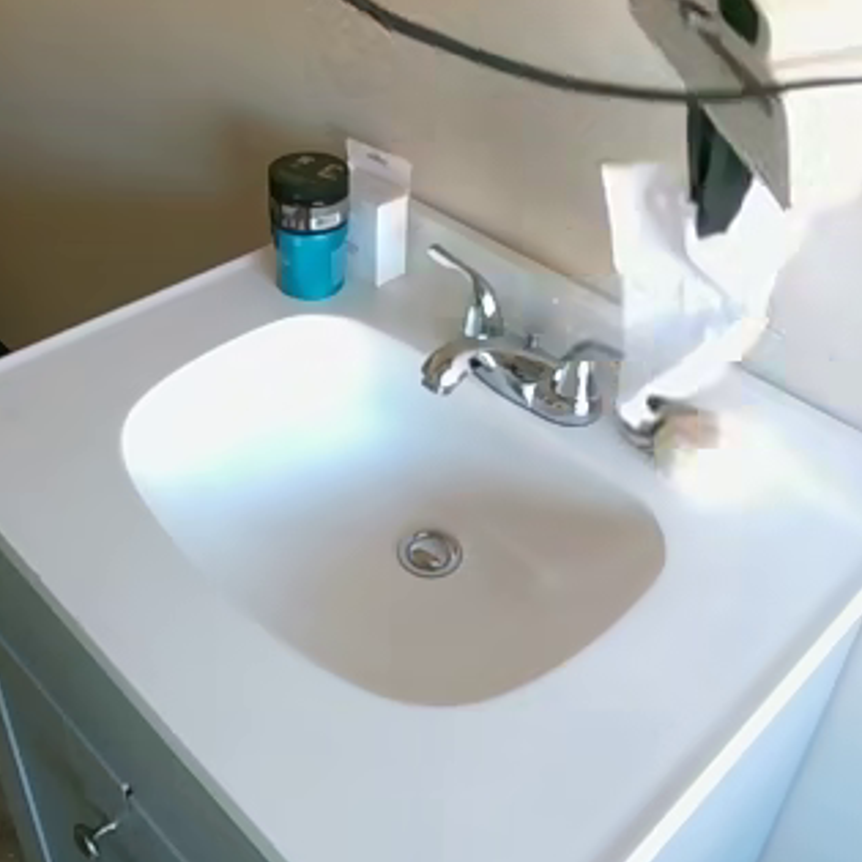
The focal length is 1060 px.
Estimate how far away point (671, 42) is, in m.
0.569
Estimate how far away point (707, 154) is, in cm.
57.9
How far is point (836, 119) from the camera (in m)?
0.455
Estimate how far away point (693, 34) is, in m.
0.540
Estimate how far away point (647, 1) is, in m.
0.589
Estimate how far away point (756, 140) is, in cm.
50.1
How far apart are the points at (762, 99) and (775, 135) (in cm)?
1.8
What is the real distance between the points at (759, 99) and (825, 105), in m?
0.041
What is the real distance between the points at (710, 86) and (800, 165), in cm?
8.7
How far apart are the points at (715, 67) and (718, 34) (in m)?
0.016
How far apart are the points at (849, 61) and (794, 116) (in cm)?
3.1
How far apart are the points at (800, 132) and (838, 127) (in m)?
0.018
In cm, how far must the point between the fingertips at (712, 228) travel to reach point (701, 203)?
2.7
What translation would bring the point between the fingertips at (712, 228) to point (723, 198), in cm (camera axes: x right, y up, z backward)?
-0.4, 1.4, 3.4
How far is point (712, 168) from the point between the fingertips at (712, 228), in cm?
5.8
